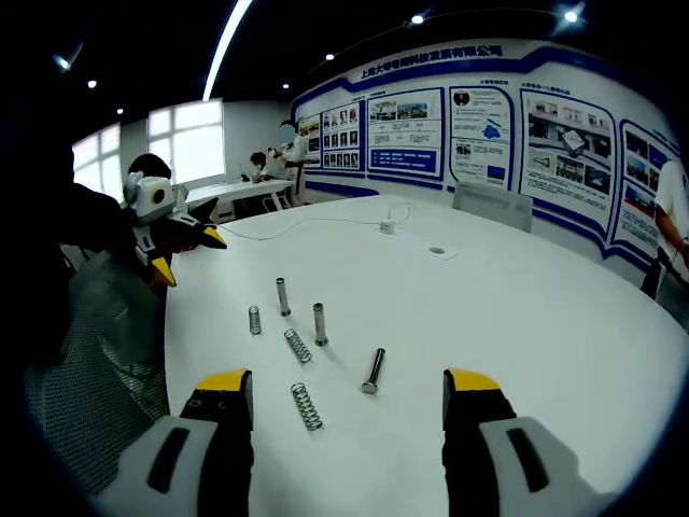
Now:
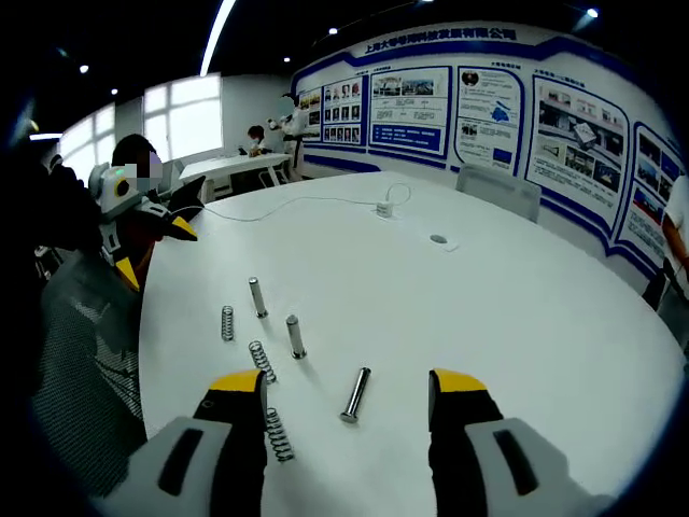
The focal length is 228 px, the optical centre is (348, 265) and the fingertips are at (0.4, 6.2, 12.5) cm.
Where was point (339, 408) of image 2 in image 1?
[360, 380]
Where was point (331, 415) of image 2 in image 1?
[353, 387]
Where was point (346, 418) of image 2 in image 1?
[366, 389]
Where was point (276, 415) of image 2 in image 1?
[304, 390]
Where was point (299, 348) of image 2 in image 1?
[322, 336]
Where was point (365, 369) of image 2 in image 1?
[381, 350]
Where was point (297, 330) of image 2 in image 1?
[323, 316]
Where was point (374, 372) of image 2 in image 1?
[388, 352]
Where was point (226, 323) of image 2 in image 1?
[253, 320]
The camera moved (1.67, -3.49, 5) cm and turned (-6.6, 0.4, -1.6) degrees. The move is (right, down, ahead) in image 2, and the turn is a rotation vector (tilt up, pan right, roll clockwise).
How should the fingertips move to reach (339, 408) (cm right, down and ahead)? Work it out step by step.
In image 1: (360, 380)
Lens distortion: too large to triangulate
Estimated depth ≈ 18.4 cm
Right of the camera ≈ -0.8 cm
Down from the camera ≈ 13.4 cm
Offset = (right, down, depth) − fingertips = (-0.8, 13.4, 18.4) − (0.4, 6.2, 12.5) = (-1.2, 7.2, 5.9) cm
Between the fingers? no
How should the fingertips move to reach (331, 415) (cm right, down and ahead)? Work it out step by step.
In image 1: (353, 387)
Lens distortion: too large to triangulate
Estimated depth ≈ 17.8 cm
Right of the camera ≈ -1.6 cm
Down from the camera ≈ 13.8 cm
Offset = (right, down, depth) − fingertips = (-1.6, 13.8, 17.8) − (0.4, 6.2, 12.5) = (-2.0, 7.6, 5.3) cm
Between the fingers? no
